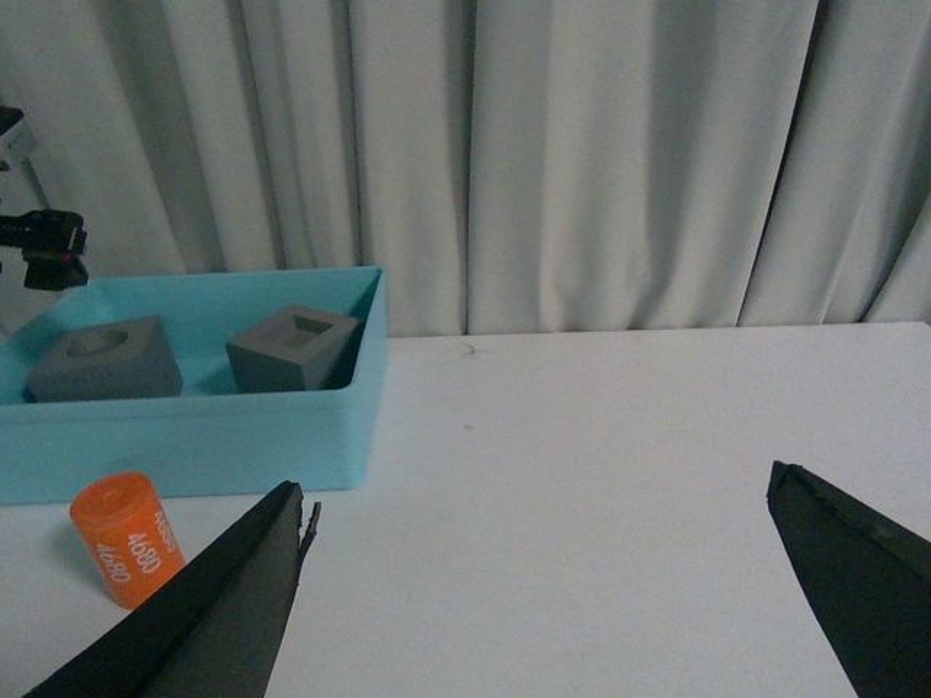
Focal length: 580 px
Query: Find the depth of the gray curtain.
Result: ~56.5 centimeters
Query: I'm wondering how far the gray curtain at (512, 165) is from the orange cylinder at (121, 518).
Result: ~43.9 centimeters
